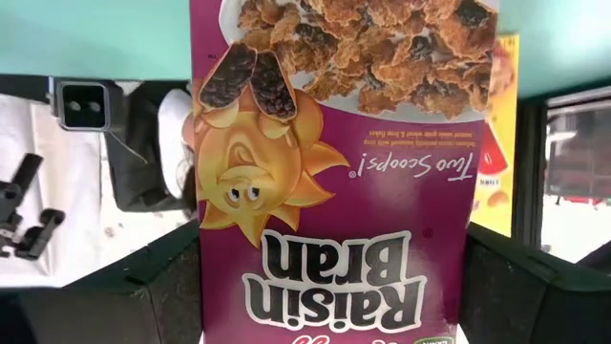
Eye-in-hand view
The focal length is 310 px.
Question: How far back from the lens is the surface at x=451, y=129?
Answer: 7.3 centimetres

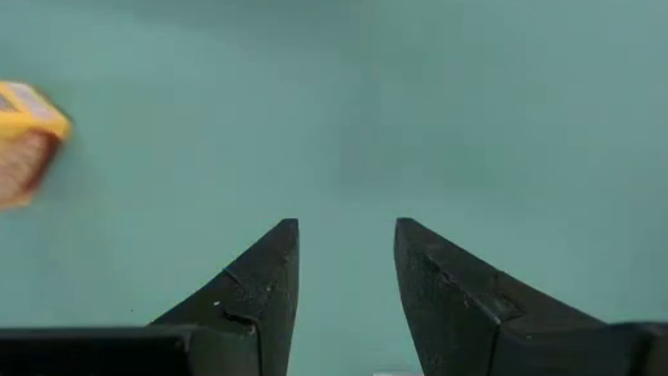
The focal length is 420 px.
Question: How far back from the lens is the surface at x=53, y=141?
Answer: 26.6 centimetres

